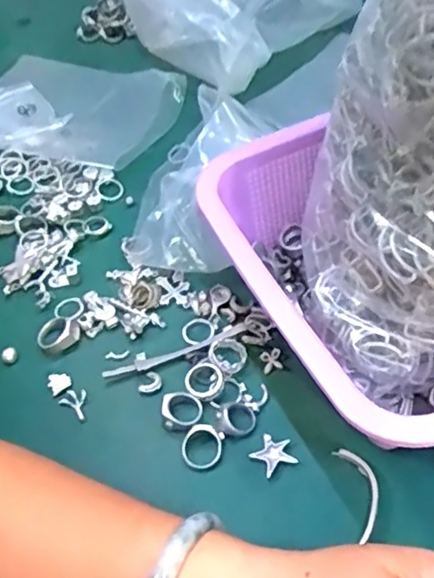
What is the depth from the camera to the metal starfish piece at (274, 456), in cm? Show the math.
Opposite edges: (250, 459), (288, 439)
True span across the line of sight ≈ 2.5 cm
Span in pixels = √((288 - 250)² + (459 - 439)²) = 43 px
Focal length ≈ 600 px
Distance from the camera = focal length · true span / span in pixels = 600 · 2.5 / 43 = 34.9 cm
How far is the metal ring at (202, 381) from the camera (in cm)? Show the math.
Opposite edges: (184, 381), (225, 380)
True span across the line of sight ≈ 2.5 cm
Span in pixels = √((225 - 184)² + (381 - 380)²) = 41 px
Distance from the camera = focal length · true span / span in pixels = 600 · 2.5 / 41 = 36.6 cm
